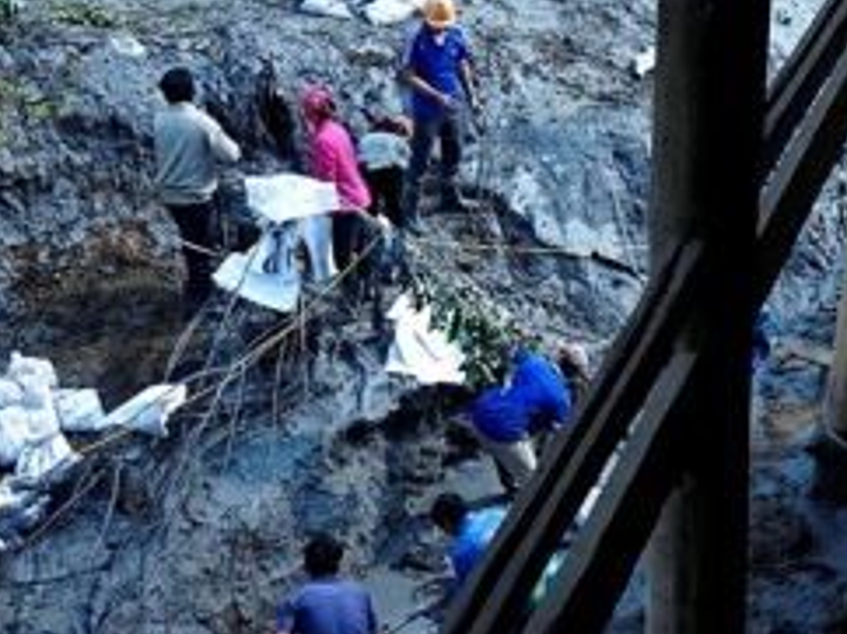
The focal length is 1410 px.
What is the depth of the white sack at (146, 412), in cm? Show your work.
Opposite edges: (107, 427), (185, 383)
Real size ≈ 38.9 cm
Apparent size = √((185 - 107)² + (427 - 383)²) = 90 px
Depth = focal length · real size / apparent size = 1410 · 38.9 / 90 = 609.4 cm
